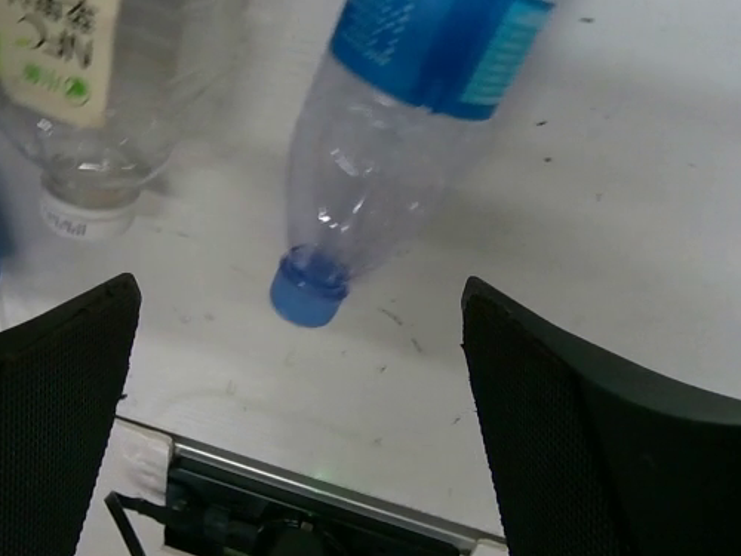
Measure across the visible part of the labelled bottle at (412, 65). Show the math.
Actual span ≈ 5.8 cm
Edges: (336, 26), (496, 108)
Span in the image = √((496 - 336)² + (108 - 26)²) = 180 px
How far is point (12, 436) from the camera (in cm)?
8.9
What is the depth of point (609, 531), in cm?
7.2
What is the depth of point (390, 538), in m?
0.378
